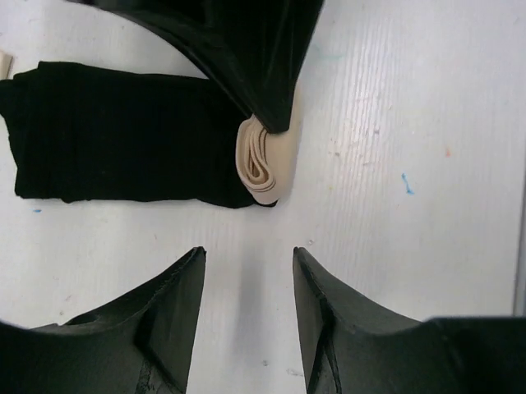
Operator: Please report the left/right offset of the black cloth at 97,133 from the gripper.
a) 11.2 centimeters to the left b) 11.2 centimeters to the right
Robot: a
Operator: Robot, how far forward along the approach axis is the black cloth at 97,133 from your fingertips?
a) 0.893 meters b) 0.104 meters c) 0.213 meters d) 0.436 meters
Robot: b
